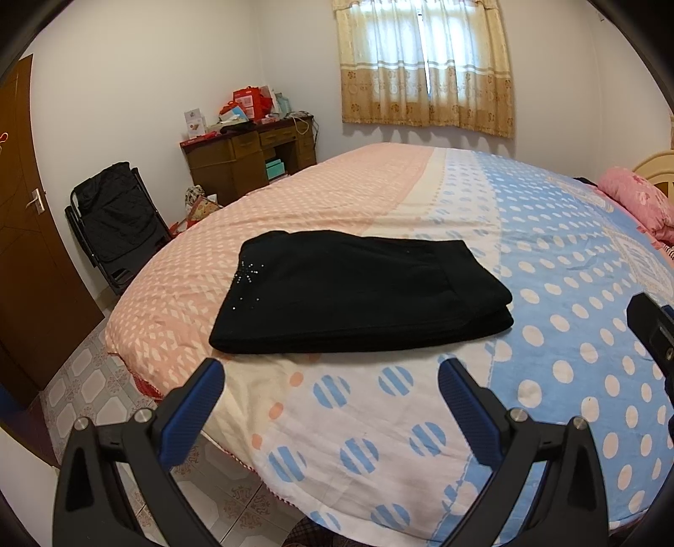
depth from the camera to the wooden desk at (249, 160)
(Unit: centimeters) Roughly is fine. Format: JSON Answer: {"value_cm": 163}
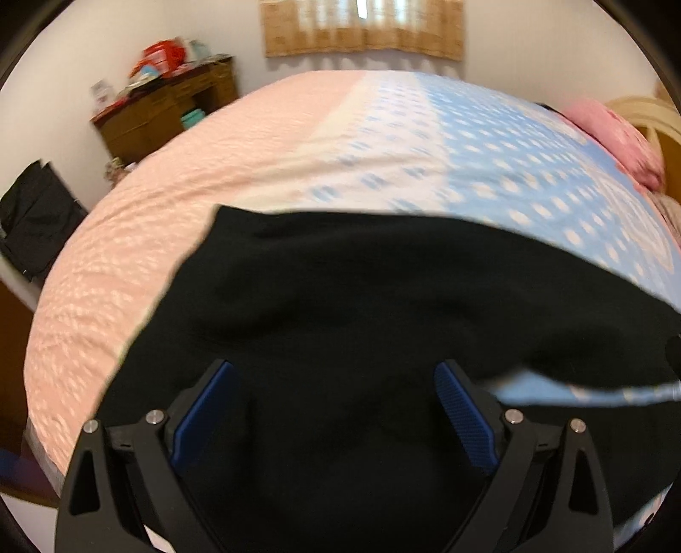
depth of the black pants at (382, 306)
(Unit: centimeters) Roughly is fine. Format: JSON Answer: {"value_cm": 16}
